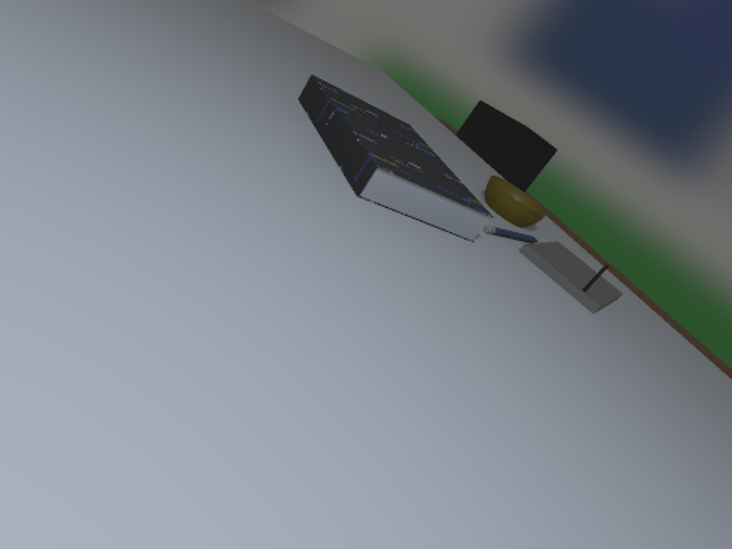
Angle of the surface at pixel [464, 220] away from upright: 0°
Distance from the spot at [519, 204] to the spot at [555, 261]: 0.10 m
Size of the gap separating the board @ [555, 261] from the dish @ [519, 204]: 0.03 m
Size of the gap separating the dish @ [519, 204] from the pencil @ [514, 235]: 0.03 m
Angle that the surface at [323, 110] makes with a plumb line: 1°
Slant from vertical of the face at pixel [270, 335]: 90°
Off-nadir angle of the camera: 66°
